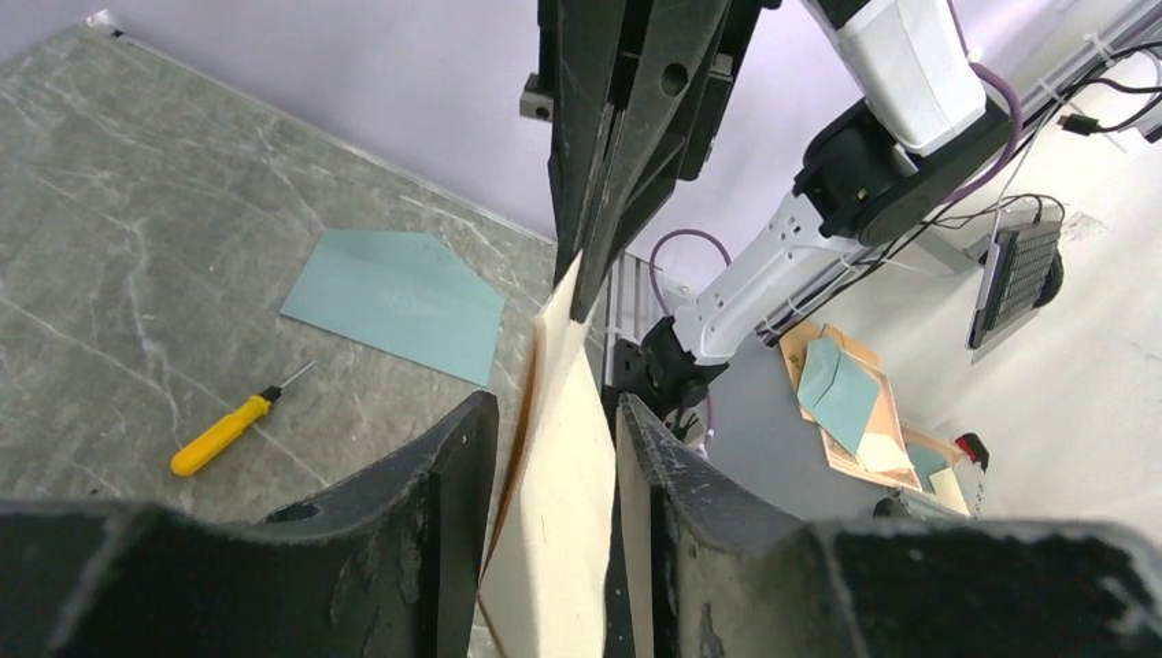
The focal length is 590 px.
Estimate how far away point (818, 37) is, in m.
0.682
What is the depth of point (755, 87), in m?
0.729
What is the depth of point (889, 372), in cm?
136.8
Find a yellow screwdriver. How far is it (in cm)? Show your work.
Position in the image: (195, 455)
Edges: (173, 472), (314, 363)
Apparent size = sqrt((314 - 173)^2 + (472 - 363)^2) = 178 px
Actual size ≈ 14.8 cm
Distance = focal length * actual size / apparent size = 590 * 14.8 / 178 = 49.1 cm
